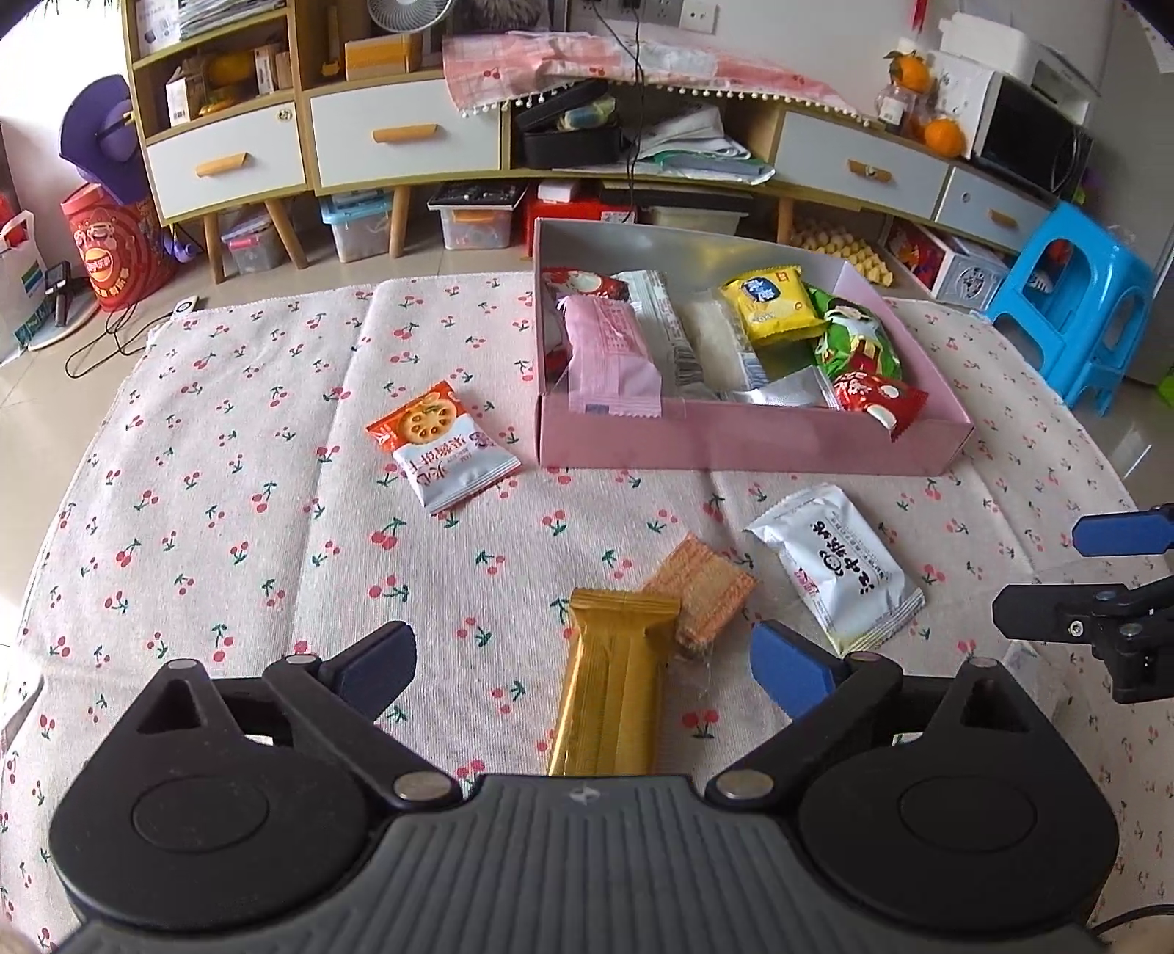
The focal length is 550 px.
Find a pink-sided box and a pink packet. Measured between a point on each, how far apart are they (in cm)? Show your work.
Pink-sided box: pixel (695, 435), depth ≈ 24.9 cm
Pink packet: pixel (613, 376), depth ≈ 22.7 cm
Offset across the image ≈ 4.5 cm
Depth offset = 24.9 − 22.7 = 2.2 cm
Total distance = √(offset across the image² + depth offset²) = √(4.5² + 2.2²) = 5.0 cm
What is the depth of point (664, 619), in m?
0.192
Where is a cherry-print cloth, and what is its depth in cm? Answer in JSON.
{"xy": [234, 525], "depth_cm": 22.8}
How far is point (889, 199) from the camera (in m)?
0.974
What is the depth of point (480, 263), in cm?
102.6
